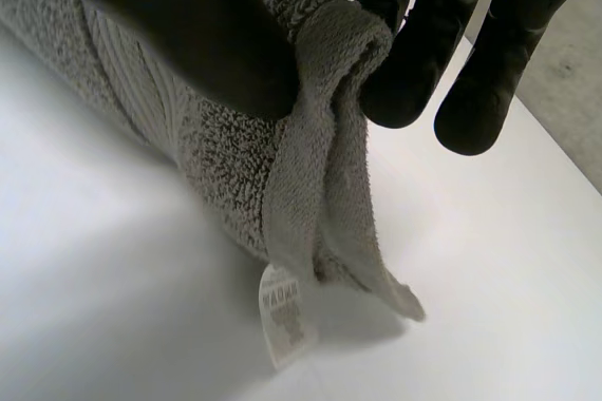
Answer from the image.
Let me know the depth of the small label. Depth: 20.1 centimeters.
Please tell me how long the small label is. About 4.5 centimeters, I think.
